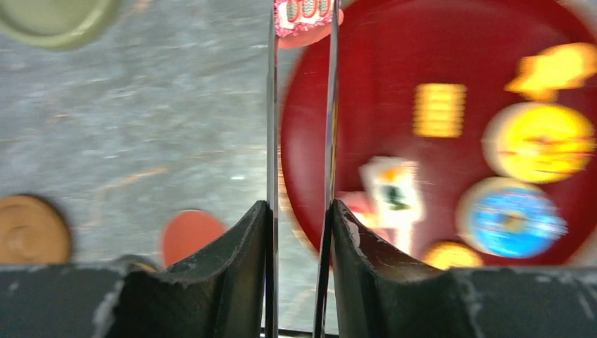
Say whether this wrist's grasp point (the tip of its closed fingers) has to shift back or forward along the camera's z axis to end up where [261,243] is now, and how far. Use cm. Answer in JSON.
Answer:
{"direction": "back", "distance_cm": 4.3}

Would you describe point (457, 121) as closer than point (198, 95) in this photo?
Yes

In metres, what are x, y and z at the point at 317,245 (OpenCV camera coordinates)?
(0.014, 0.074, 0.298)

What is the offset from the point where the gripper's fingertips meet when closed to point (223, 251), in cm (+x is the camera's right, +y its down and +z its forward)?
(-2.1, 0.4, -6.4)

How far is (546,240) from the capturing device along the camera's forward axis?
0.824 feet

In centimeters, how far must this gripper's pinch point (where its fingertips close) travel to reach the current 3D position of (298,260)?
18.0

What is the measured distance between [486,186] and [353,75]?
0.16 meters

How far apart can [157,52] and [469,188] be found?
1.097 feet

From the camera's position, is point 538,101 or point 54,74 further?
point 54,74

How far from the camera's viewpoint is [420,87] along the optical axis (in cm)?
28.0

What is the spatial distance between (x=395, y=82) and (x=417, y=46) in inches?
1.45

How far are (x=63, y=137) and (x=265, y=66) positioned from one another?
0.23 metres

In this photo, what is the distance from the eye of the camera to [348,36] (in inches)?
11.07

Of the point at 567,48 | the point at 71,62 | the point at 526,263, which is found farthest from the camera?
the point at 71,62

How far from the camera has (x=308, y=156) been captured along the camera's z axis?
0.30 metres

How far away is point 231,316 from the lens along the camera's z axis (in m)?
0.06

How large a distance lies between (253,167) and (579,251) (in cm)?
30.2

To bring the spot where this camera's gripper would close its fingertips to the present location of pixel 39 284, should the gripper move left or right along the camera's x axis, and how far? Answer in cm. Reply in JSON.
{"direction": "left", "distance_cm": 2.7}

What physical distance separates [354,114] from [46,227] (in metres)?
0.35

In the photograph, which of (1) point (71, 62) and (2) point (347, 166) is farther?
(1) point (71, 62)

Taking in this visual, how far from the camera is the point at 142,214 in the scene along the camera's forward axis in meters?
0.33

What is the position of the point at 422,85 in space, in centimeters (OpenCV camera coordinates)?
(11.0, -7.8, 27.9)

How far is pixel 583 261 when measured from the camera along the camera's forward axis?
0.899ft

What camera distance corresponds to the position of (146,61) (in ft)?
1.01

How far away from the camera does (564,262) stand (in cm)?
26.4

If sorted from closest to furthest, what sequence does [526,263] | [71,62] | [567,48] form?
[567,48]
[526,263]
[71,62]

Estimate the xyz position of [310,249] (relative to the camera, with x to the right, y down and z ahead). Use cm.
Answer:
(0.8, 8.1, 31.0)
